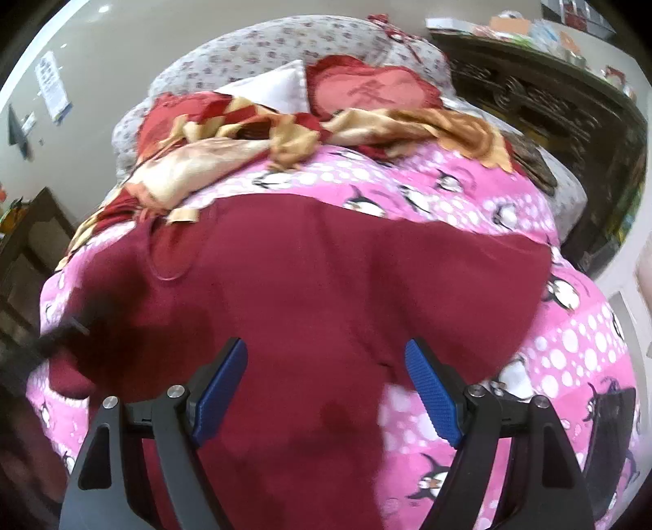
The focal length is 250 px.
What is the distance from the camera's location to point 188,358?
185 mm

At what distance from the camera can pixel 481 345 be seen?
0.467ft

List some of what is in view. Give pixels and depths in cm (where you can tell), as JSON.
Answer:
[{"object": "pink penguin bedspread", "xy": [570, 359]}, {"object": "dark red sweater", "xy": [326, 285], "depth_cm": 19.7}, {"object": "red cushion", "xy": [370, 89], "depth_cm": 57.8}, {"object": "dark carved headboard", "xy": [551, 106]}, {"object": "dark wooden table", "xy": [25, 237]}]

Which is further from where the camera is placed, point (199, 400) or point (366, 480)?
point (366, 480)

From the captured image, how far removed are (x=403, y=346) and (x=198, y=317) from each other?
0.563ft

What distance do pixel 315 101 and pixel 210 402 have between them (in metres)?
0.796

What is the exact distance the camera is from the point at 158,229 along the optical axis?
259 millimetres

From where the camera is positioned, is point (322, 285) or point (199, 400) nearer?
point (199, 400)

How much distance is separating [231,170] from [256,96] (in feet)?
1.440

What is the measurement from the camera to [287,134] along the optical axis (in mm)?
318

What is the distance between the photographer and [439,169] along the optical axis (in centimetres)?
35.1

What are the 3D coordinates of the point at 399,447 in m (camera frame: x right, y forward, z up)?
(0.055, 0.153, -0.133)

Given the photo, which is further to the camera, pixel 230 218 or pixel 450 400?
pixel 230 218

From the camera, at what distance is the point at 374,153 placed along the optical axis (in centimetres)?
38.0

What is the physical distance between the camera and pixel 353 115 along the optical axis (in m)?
0.354

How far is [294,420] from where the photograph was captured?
15.1 centimetres

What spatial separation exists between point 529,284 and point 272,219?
245 millimetres

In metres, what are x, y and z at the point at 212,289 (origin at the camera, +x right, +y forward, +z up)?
(-0.100, 0.205, -0.014)
